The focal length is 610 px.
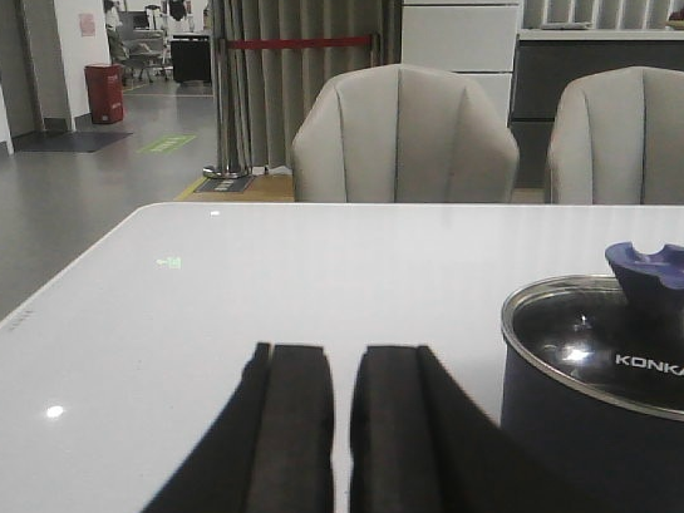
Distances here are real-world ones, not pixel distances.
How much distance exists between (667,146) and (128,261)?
1.145 metres

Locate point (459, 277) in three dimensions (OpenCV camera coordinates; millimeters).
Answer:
(130, 23, 676)

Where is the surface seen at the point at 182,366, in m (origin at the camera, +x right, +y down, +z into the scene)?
(-0.131, 0.091, 0.510)

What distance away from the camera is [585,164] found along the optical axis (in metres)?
1.302

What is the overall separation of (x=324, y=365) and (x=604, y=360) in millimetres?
275

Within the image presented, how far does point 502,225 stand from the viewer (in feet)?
2.761

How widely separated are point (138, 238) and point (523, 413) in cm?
57.3

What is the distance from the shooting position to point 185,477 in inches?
3.08

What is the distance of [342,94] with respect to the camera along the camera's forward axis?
1369 mm

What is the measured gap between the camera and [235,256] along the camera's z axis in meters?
0.737

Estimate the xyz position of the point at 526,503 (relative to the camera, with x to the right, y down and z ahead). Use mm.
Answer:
(21, 29, 72)

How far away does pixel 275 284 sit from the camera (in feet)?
2.182

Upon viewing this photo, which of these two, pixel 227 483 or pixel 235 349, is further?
pixel 235 349

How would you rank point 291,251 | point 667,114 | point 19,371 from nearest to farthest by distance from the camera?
point 19,371, point 291,251, point 667,114

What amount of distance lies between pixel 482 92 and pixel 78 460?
3.840 feet

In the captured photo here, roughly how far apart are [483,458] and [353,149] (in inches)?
52.16

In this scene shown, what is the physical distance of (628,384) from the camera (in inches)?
12.49

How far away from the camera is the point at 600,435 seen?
32.4 centimetres

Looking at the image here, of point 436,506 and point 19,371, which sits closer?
point 436,506

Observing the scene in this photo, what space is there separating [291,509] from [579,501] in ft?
0.113

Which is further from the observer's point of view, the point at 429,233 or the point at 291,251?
the point at 429,233

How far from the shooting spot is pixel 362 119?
1.378m

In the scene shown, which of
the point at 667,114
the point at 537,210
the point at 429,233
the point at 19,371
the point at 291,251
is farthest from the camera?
the point at 667,114
